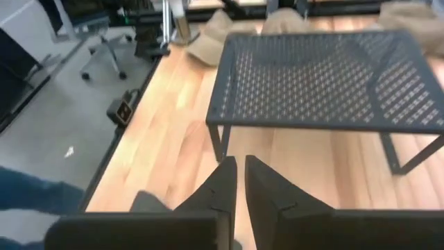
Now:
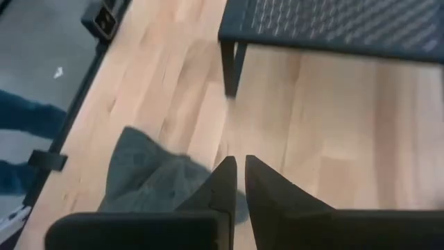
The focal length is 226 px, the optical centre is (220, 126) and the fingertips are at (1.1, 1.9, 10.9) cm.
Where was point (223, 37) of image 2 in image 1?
[209, 122]
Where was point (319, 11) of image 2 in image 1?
[282, 101]
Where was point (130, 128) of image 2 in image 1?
[142, 191]
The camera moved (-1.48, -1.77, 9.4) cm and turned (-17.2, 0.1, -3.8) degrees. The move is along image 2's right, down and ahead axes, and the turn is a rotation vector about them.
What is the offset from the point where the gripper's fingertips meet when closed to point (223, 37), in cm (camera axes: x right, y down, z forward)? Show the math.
Same point in image 1: (209, 122)
Lens distortion: small
Corrected for the turn = (209, 122) rotated by (17.2, -0.1, 3.8) degrees = (211, 51)
Disparity in y = 51 - 37 = 14 px
Pixels from centre = 51 - 126 = -75 px
Depth = (focal length * move down - pixels from centre * move ahead) / disparity = (226 * (-1.77) - (-75) * 9.4) / 14 = (-400.02 - (-705)) / 14 = 304.98 / 14 = 21.8 cm
Right of the camera = (x - centre x) * depth / focal length = (223 - 220) * 21.8 / 226 = 0.3 cm
Down from the camera = (y - centre y) * depth / focal length = (37 - 126) * 21.8 / 226 = -8.6 cm
Offset = (right, down, depth) - fingertips = (0.3, -8.6, 21.8) - (1.1, 1.9, 10.9) = (-0.8, -10.5, 10.9) cm
Is that point where the fingertips would close? no
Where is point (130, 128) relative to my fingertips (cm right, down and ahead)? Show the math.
Same point in image 1: (142, 191)
Lens distortion: small
Corrected for the turn = (142, 191) rotated by (17.2, -0.1, 3.8) degrees = (143, 116)
Disparity in x = 143 - 130 = 13 px
Pixels from centre = 143 - 220 = -77 px
Depth = (focal length * move right - pixels from centre * move ahead) / disparity = (226 * (-1.48) - (-77) * 9.4) / 13 = (-334.48 - (-723.8)) / 13 = 389.32 / 13 = 29.9 cm
Right of the camera ~ -12.1 cm
Down from the camera ~ 0.2 cm
Offset = (right, down, depth) - fingertips = (-12.1, 0.2, 29.9) - (1.1, 1.9, 10.9) = (-13.2, -1.7, 19.0) cm
Is that point where the fingertips would close? no
